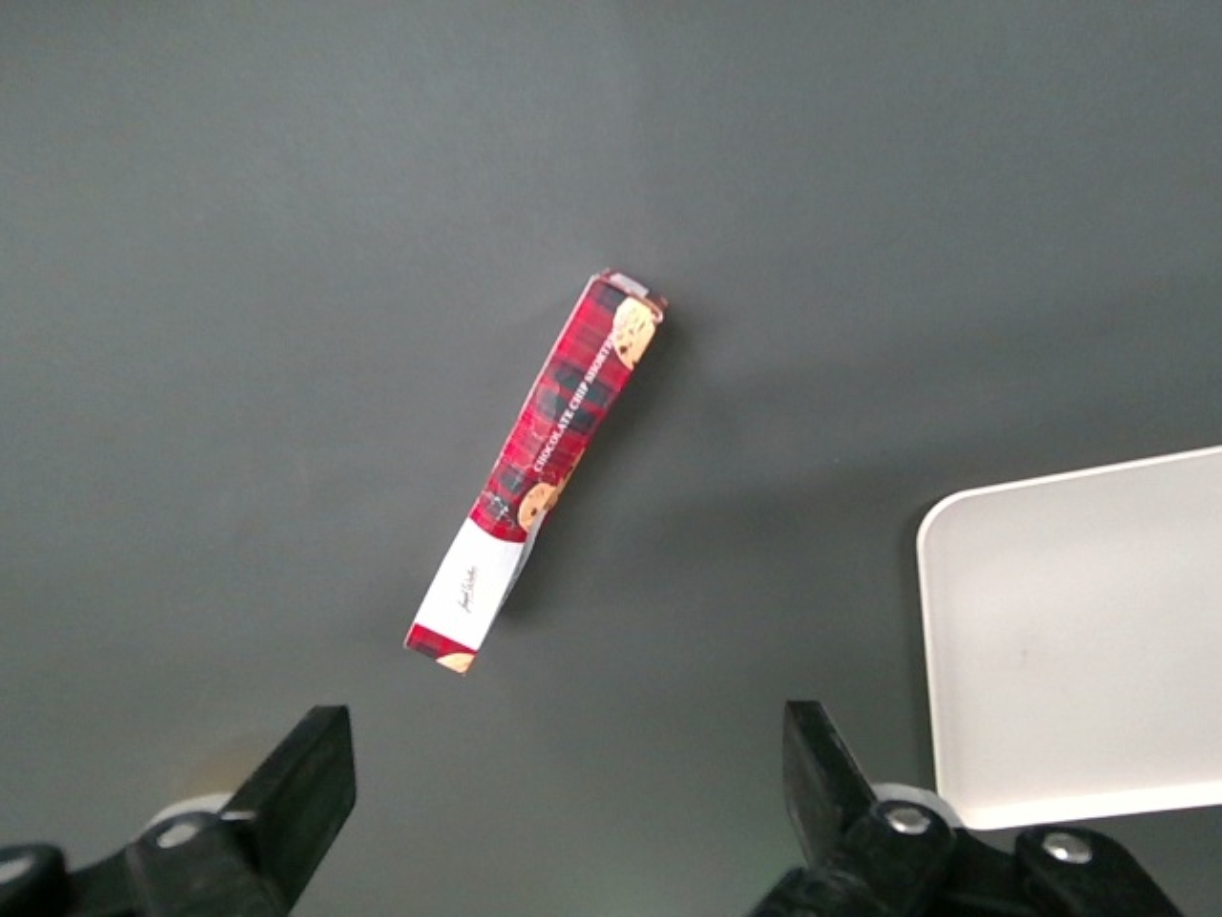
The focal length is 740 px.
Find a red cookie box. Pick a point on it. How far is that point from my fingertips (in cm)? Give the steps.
Where the fingertips would meet: pixel (561, 706), depth ≈ 16.3 cm
Red cookie box: pixel (537, 472), depth ≈ 38.1 cm
Forward = object depth - fingertip depth = 38.1 - 16.3 = 21.8 cm
Right of the fingertips ≈ -2.9 cm
Down from the fingertips ≈ -5.0 cm
Total distance = sqrt(forward^2 + right^2 + down^2) = sqrt(21.8^2 + (-2.9)^2 + (-5.0)^2) = 22.6 cm
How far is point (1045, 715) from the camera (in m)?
0.518
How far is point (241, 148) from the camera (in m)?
0.420
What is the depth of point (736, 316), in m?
0.442
